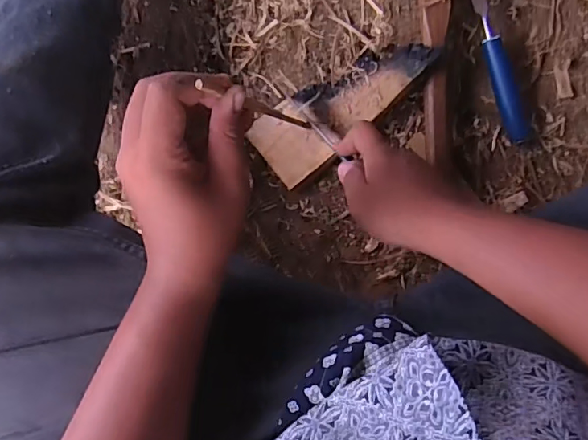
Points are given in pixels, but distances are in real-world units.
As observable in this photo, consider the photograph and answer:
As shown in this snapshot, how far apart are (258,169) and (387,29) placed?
206mm

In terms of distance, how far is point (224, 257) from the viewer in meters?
0.328

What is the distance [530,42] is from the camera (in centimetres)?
53.9

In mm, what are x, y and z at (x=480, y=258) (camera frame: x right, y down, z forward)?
(126, 26, 342)

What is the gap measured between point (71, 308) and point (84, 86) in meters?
0.206

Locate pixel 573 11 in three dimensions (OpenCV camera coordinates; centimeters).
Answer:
(29.5, -22.0, 53.3)

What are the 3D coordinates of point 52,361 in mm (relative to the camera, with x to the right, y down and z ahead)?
(-164, 96, 355)

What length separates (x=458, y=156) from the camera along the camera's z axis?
533mm

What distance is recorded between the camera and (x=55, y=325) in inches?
14.16

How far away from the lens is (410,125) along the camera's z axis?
54.6 cm

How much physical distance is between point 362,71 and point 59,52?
0.914ft

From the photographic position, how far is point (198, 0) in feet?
1.978

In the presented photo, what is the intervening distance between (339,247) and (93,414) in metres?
0.308

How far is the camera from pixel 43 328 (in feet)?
1.170

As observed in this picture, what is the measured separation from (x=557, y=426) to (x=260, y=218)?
0.380m

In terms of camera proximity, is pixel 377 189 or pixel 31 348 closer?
pixel 31 348

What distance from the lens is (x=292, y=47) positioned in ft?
1.874

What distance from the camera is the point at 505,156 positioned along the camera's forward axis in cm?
52.5

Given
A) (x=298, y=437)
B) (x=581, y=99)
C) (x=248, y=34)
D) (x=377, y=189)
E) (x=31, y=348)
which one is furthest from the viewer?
(x=248, y=34)

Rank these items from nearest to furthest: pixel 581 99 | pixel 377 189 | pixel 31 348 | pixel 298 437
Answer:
pixel 298 437
pixel 31 348
pixel 377 189
pixel 581 99

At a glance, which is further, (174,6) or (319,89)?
(174,6)

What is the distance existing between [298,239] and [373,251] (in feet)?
0.267

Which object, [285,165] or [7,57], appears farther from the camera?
[285,165]
